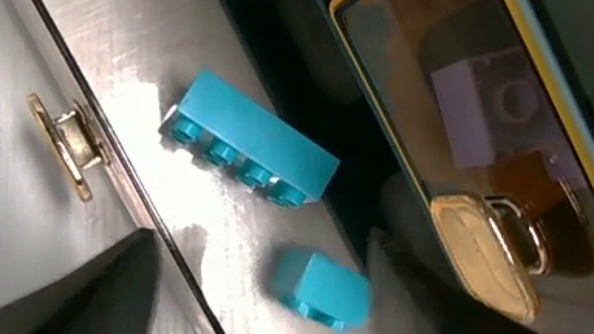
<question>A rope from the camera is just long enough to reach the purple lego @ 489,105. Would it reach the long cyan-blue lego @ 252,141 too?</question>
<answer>no</answer>
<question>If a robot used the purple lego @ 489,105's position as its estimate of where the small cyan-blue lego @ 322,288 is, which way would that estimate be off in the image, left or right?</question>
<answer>right</answer>
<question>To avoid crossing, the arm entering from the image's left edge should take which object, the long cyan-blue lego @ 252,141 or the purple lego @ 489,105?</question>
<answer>the long cyan-blue lego</answer>
